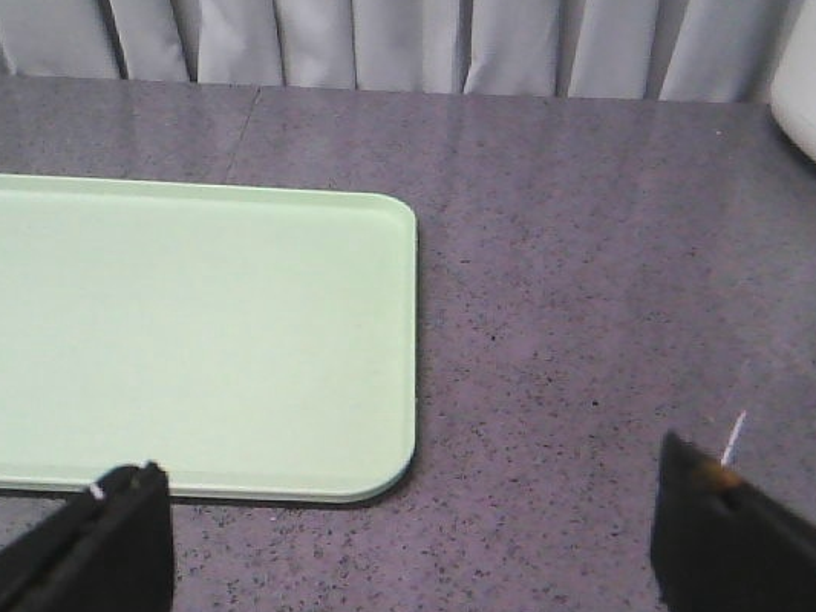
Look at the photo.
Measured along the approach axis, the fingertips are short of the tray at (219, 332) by 29.3 centimeters.
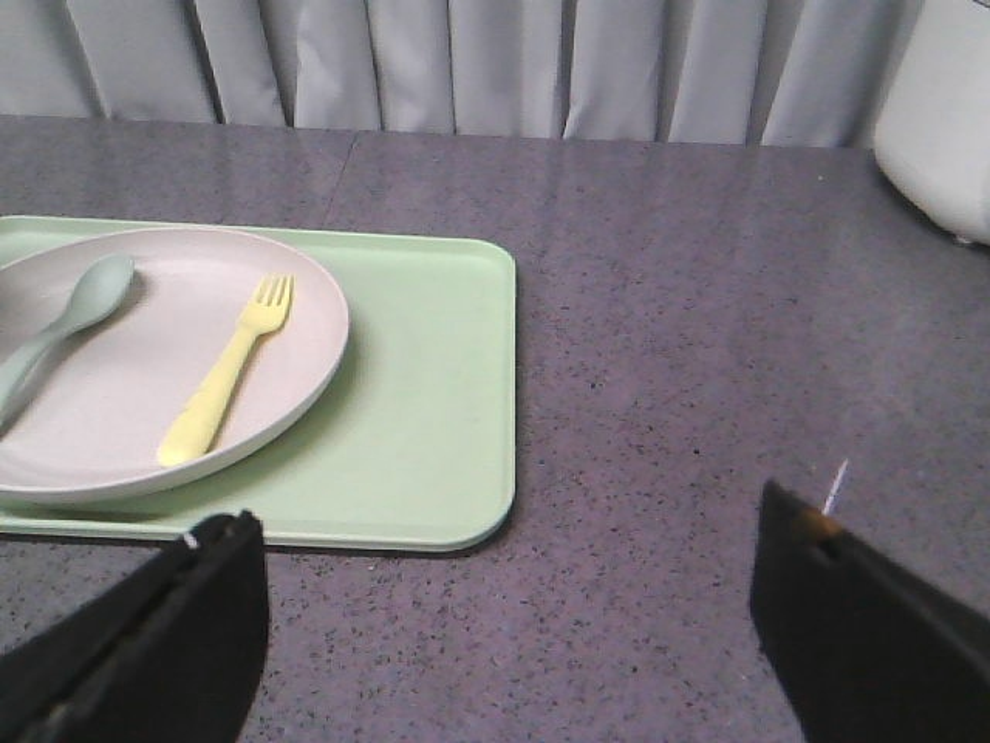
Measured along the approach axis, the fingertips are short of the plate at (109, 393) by 27.2 centimeters.
